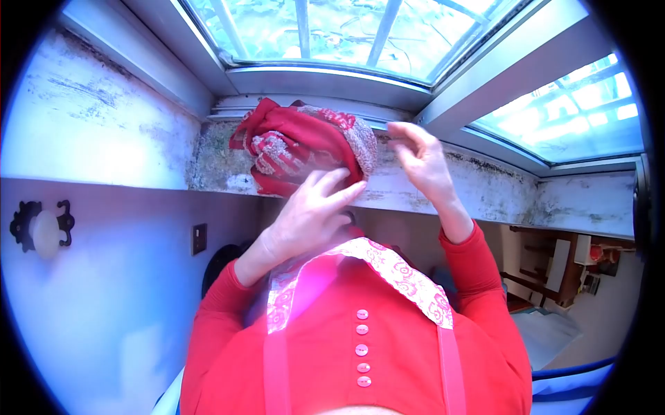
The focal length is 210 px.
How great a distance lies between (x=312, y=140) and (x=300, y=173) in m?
0.056

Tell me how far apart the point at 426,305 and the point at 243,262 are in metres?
0.248

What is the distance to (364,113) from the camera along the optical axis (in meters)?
0.351

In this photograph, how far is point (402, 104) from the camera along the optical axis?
0.338 metres

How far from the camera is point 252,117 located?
1.003 feet

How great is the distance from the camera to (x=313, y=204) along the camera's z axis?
263mm

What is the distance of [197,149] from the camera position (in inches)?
13.70

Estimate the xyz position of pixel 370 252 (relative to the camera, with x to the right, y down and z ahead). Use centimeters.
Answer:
(5.9, 5.8, 26.6)

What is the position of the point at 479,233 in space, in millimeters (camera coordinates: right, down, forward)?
(233, 39, 255)

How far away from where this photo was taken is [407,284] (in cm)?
22.8

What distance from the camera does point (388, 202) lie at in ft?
1.221

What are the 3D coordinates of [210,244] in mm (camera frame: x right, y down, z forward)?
(-380, 123, 631)

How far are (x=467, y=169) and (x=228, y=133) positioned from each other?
0.482m

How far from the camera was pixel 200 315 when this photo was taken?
0.275 meters

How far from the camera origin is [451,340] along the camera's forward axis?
0.161 metres

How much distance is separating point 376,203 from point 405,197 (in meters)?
0.059

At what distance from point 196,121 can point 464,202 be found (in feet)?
1.814

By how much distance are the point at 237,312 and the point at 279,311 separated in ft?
0.359
